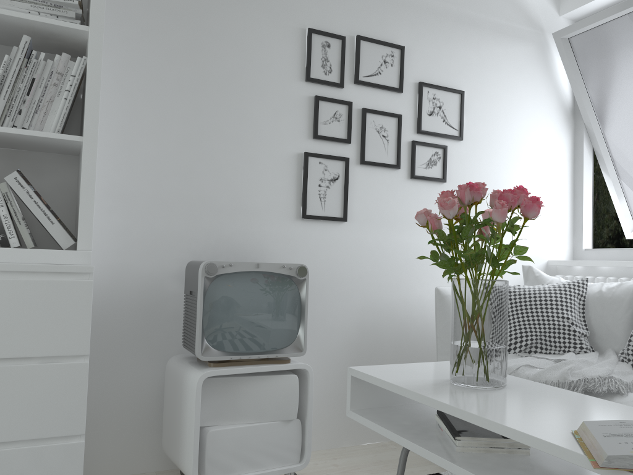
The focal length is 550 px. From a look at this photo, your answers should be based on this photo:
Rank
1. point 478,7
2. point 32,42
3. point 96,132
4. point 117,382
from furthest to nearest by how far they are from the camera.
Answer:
point 478,7 → point 117,382 → point 32,42 → point 96,132

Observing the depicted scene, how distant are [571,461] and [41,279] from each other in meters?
1.47

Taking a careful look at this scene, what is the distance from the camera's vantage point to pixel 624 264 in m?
2.76

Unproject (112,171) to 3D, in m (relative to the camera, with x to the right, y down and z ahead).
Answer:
(-0.80, -0.26, 2.16)

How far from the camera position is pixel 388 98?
2.74 m

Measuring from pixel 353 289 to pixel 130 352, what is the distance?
1042 mm

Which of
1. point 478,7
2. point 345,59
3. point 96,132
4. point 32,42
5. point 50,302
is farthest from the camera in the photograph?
point 478,7

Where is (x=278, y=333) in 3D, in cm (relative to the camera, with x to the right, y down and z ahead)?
(-14, 36, 204)

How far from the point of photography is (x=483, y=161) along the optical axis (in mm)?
2997

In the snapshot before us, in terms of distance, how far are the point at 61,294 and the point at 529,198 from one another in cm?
141

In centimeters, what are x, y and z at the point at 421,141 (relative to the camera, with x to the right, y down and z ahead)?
(53, -49, 280)

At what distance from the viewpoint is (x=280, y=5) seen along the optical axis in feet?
8.20

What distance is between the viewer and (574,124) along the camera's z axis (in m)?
3.32

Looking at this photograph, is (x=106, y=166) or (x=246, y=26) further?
(x=246, y=26)

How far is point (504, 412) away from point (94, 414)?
1.55 metres

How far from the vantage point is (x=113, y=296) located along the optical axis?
7.04 feet

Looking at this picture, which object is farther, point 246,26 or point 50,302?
point 246,26

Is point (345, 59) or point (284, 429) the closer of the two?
point (284, 429)

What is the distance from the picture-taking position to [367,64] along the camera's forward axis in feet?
8.78

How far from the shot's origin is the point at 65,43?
77.5 inches

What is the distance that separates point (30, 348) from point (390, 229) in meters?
1.68

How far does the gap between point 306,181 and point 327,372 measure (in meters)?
0.89

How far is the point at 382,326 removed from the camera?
268 cm
